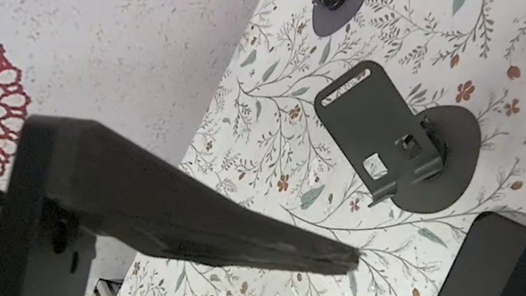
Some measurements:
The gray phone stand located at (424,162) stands ten centimetres high.
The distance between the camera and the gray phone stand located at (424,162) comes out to thirty-six centimetres.
